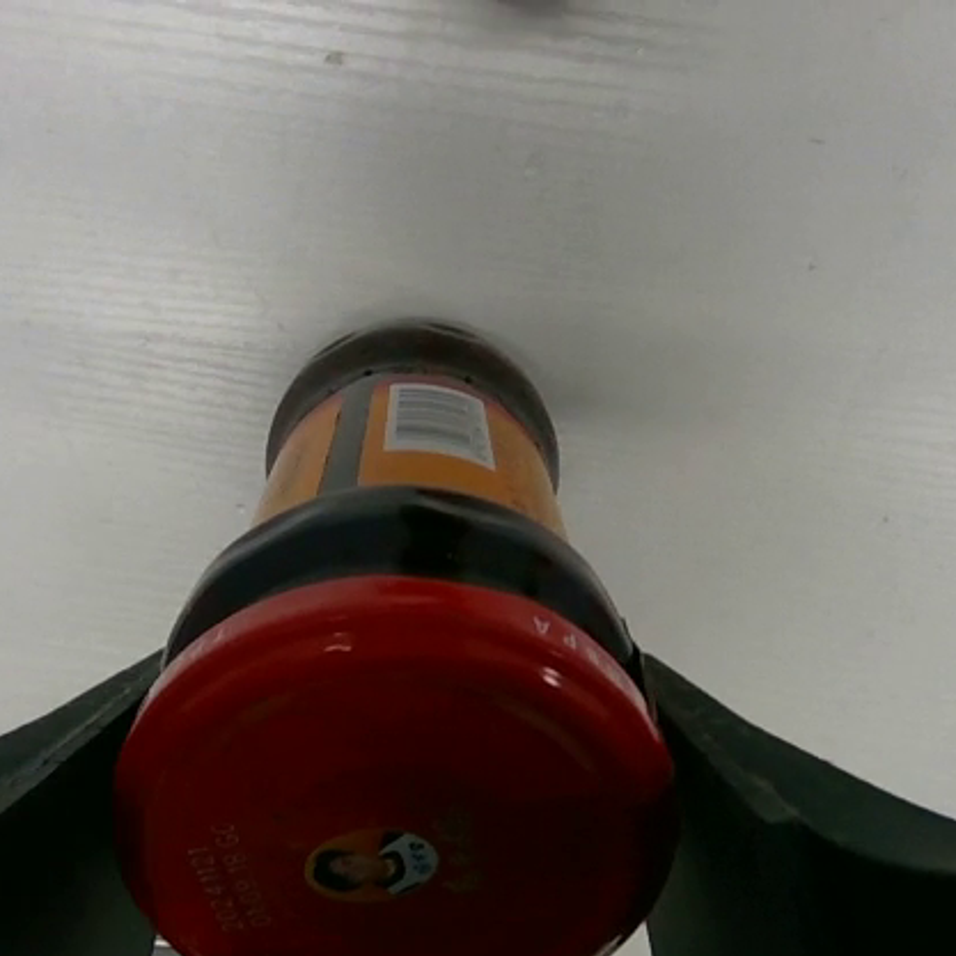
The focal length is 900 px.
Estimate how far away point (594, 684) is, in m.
0.09
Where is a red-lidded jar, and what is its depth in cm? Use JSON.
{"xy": [397, 819], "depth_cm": 9.8}
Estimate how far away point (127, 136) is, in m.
0.18
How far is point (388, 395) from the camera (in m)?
0.16
